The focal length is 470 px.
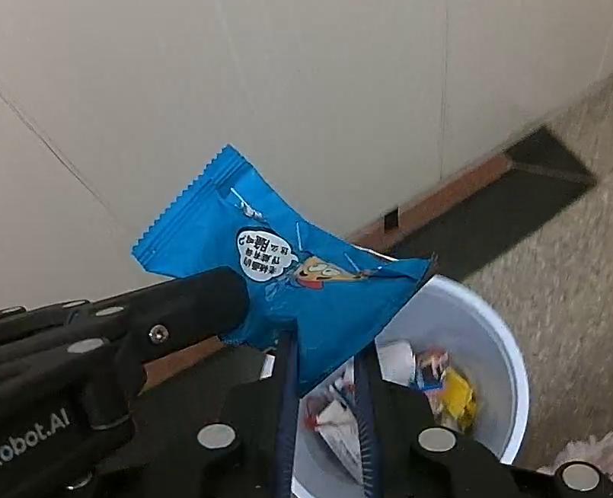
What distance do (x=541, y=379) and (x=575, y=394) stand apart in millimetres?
59

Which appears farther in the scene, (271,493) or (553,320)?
(553,320)

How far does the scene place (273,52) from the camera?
362mm

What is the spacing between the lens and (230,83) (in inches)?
14.42

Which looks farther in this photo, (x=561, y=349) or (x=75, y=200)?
(x=561, y=349)

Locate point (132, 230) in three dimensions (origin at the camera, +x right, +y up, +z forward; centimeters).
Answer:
(-17.3, 1.8, 44.6)

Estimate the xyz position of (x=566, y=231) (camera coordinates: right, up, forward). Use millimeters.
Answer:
(418, 26, 676)

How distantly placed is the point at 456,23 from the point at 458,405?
1.437ft

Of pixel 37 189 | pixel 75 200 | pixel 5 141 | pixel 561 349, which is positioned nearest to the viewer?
pixel 5 141

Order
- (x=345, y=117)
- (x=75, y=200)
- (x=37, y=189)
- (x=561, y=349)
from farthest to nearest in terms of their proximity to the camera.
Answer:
(x=561, y=349), (x=345, y=117), (x=75, y=200), (x=37, y=189)

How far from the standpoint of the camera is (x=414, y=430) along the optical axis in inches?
3.15

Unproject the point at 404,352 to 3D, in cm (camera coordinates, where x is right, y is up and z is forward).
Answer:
(12.4, -13.2, 58.1)

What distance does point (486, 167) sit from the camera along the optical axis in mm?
755

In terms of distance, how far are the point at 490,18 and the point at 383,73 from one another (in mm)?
148

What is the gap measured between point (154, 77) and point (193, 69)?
3.1 centimetres

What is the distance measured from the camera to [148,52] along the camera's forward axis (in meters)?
0.305

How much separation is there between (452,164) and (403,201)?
0.094 meters

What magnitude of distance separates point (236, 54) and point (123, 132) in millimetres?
109

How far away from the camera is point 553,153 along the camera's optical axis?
73.8 cm

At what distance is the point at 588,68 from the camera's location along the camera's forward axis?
63.9 centimetres

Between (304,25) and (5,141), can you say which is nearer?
(5,141)

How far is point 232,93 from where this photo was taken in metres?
0.377

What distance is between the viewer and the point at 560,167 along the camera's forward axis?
28.54 inches
